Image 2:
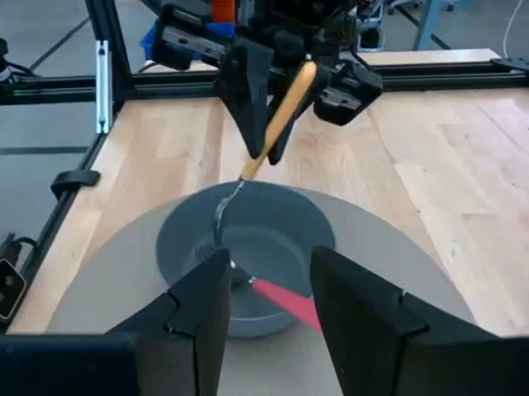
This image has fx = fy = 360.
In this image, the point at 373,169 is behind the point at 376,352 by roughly 436 millimetres.
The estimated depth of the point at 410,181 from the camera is 485 millimetres.
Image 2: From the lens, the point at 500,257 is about 391 millimetres away.
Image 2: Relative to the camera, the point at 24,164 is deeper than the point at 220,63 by 1842 millimetres.
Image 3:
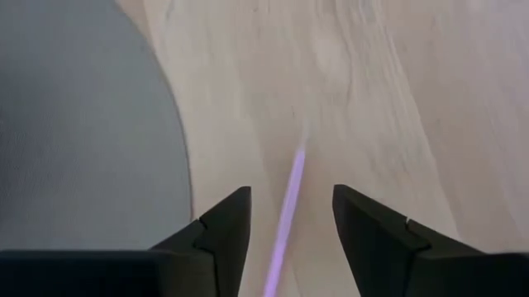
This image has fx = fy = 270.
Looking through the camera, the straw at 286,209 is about 157 millimetres away.
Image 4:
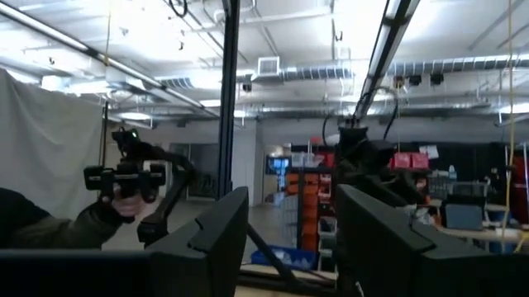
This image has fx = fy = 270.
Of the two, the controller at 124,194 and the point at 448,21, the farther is the point at 448,21.
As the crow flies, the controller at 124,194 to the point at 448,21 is 4075 millimetres.
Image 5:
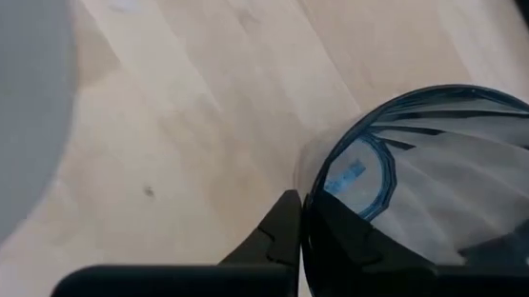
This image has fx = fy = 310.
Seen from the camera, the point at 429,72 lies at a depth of 253 millimetres.
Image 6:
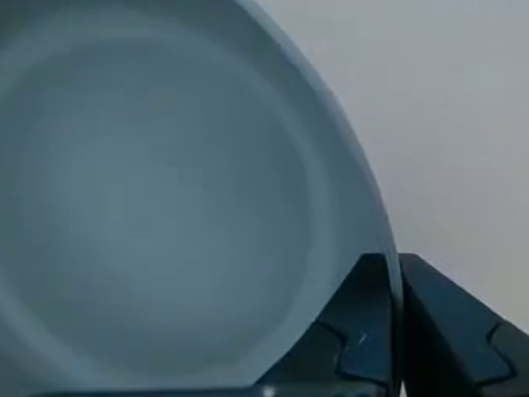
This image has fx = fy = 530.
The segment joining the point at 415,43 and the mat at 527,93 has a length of 48 millimetres.
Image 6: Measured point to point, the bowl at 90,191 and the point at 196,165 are 31 millimetres apart.
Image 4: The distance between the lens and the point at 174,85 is 4607 millimetres.
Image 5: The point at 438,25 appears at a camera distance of 252 millimetres.
